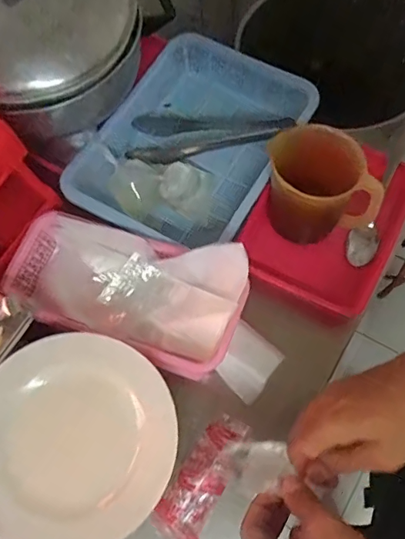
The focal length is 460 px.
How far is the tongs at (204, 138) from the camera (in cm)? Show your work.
Edge pixels: (133, 121), (295, 125)
Real size ≈ 21.5 cm
Apparent size = sqrt((295 - 133)^2 + (125 - 121)^2) = 162 px
Distance = focal length * real size / apparent size = 460 * 21.5 / 162 = 61.0 cm
